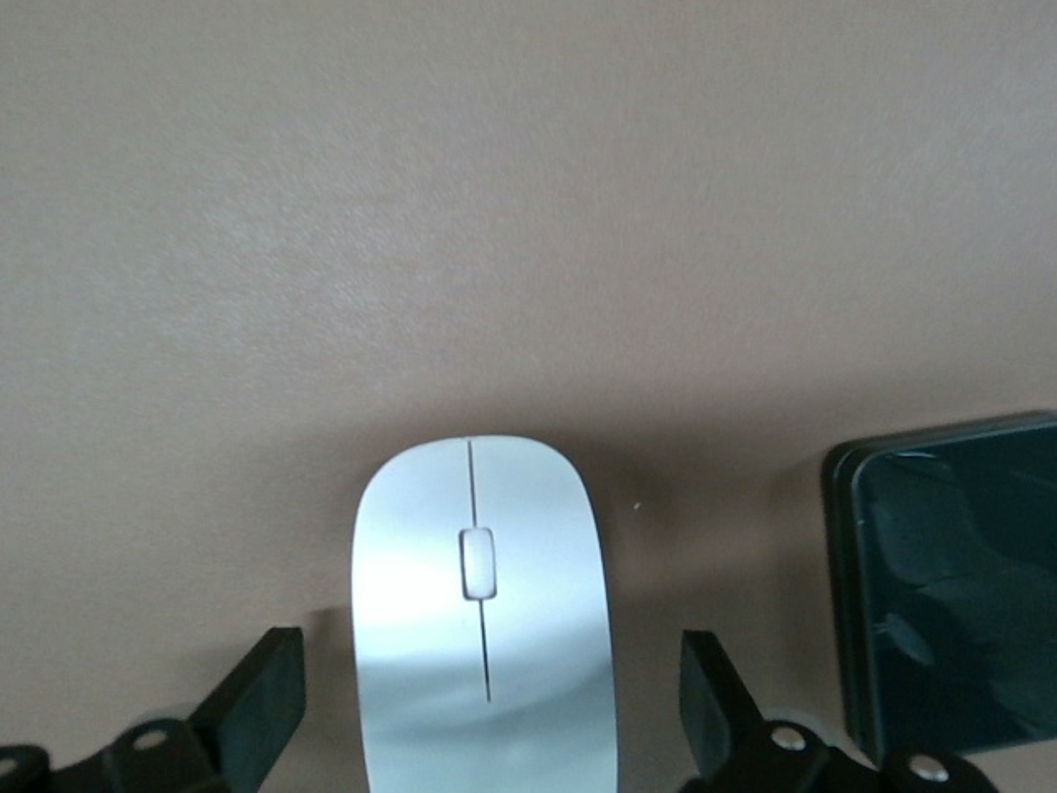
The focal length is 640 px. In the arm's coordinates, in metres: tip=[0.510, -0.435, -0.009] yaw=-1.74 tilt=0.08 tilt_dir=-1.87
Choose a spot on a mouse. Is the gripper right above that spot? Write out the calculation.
Mouse: pixel (483, 648)
Where the gripper would land: (493, 645)
Error right in the picture ≈ -0.003 m
Error up in the picture ≈ 0.009 m
Picture right, in the arm's axes = (cos(yaw), sin(yaw)) = (cos(-1.74), sin(-1.74)) = (-0.168, -0.986)
Picture up, in the arm's axes = (-sin(yaw), cos(yaw)) = (0.986, -0.168)
Move = error right × picture right + error up × picture up = -0.003 × (-0.168, -0.986) + 0.009 × (0.986, -0.168) = (0.009, 0.001) m
New position = tip + move = (0.510, -0.435) + (0.009, 0.001) = (0.519, -0.434) m
Length of the move = √(0.009² + 0.001²) = 0.009 m
Lined up (within 0.02 m)? 0.009 < 0.02, so yes
